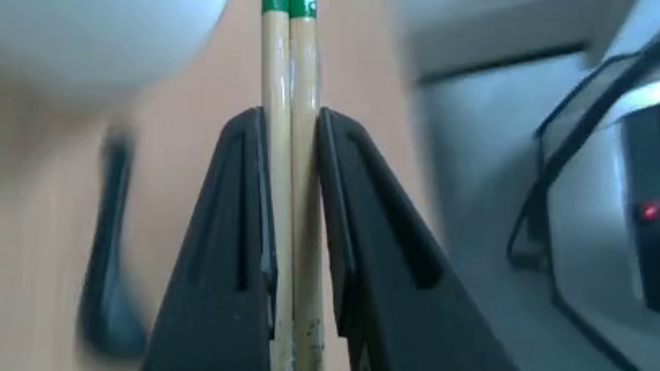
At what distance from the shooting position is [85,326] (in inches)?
9.80

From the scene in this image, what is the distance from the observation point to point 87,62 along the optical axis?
0.285m

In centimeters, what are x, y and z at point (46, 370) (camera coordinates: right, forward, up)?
(-14.0, 24.9, -9.2)

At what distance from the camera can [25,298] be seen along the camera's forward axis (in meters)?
0.263

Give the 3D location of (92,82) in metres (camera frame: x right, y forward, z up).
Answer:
(-0.137, 0.287, 0.059)

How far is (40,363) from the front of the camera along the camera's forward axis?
25.1cm

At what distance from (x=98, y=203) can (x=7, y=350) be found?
9.0cm

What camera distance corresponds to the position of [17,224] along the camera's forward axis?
0.275m

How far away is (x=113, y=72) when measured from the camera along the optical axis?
0.953 ft

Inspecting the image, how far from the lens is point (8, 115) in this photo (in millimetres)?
299

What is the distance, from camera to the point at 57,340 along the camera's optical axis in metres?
0.251

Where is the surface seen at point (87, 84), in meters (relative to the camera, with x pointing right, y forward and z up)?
(-0.140, 0.287, 0.058)

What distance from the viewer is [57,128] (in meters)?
0.282
